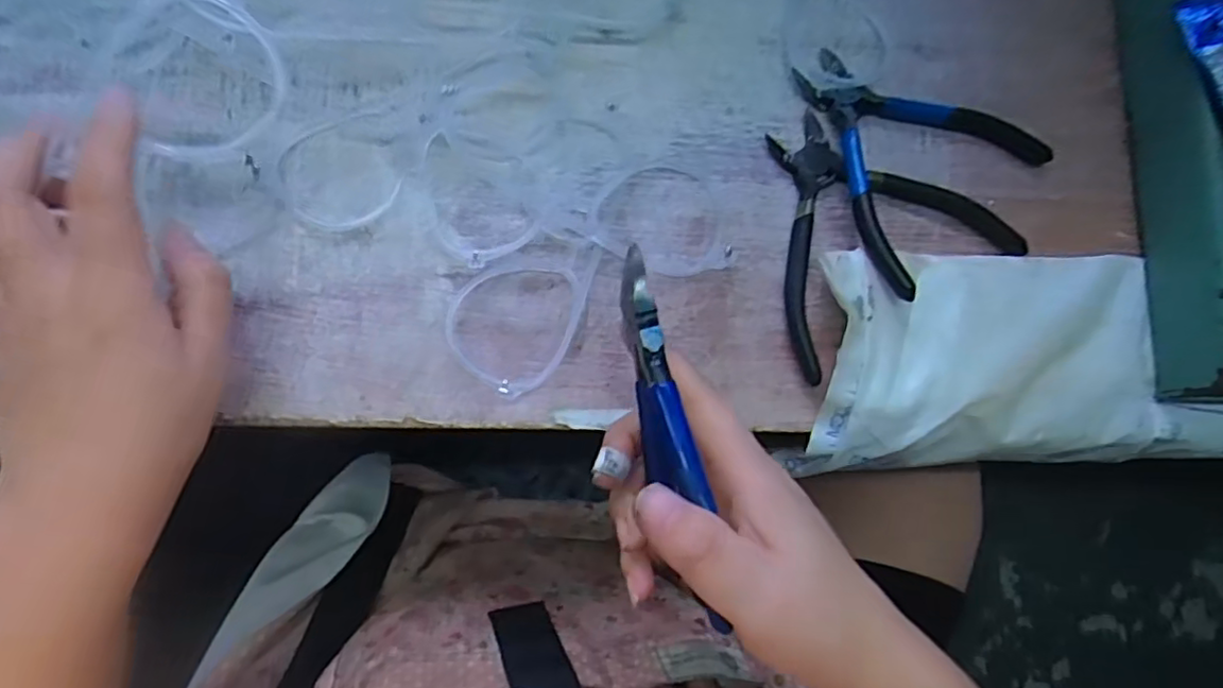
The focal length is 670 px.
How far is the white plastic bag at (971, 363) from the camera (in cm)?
30.6
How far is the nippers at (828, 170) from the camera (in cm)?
31.5
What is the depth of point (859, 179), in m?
0.301
